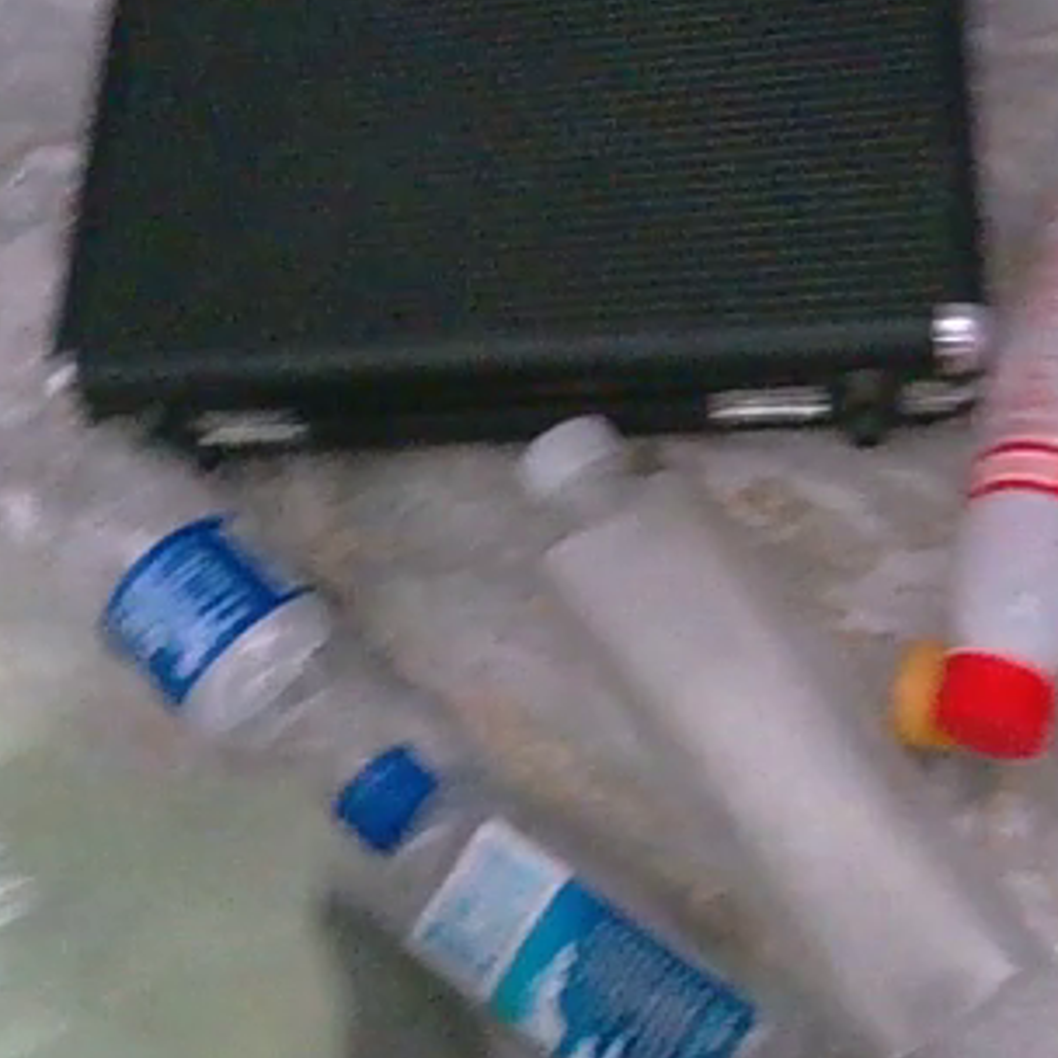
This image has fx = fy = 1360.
If each were laid down on its own shelf, which would need the longer shelf, the black case located at (488, 140) or the red cap located at (1000, 704)? Format: JSON
=> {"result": "the black case"}
If the red cap located at (1000, 704) were slid straight up to the top edge of the photo, would it still be in the right half? Format: JSON
=> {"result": "yes"}
If the red cap located at (1000, 704) were used as a stand-in for the size of the black case located at (488, 140), would that underestimate or overestimate the size of the black case located at (488, 140)? Format: JSON
=> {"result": "underestimate"}
